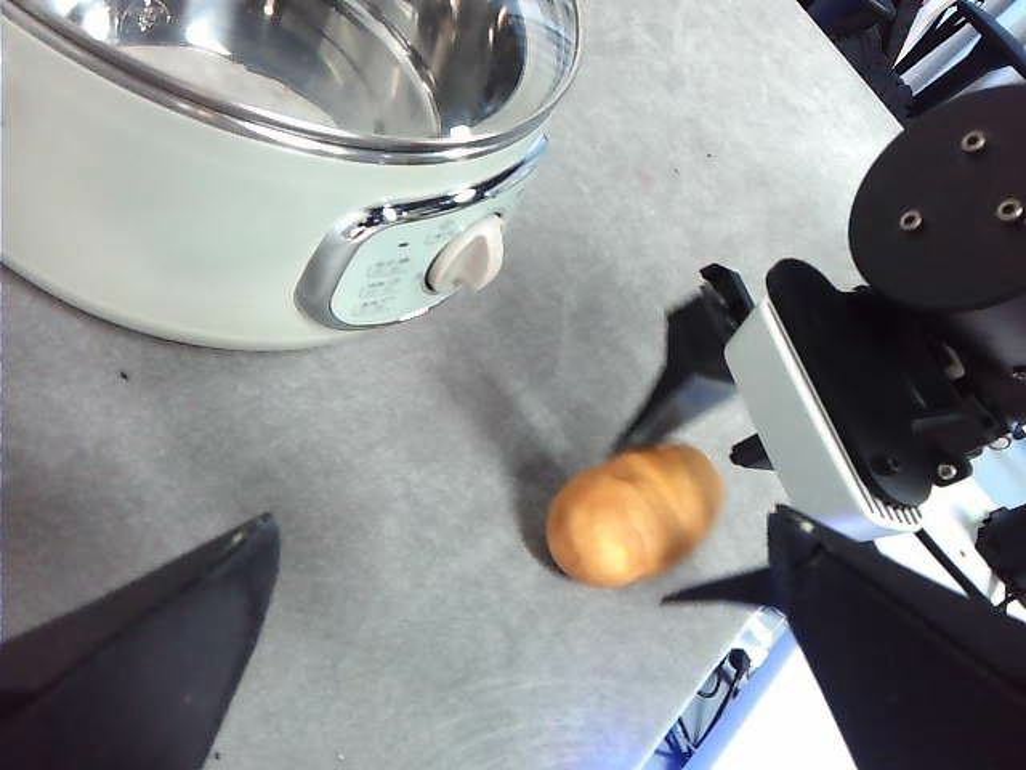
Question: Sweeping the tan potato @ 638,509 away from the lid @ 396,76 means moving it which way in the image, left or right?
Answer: right

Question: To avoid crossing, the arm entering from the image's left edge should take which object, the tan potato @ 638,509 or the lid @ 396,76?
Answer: the lid

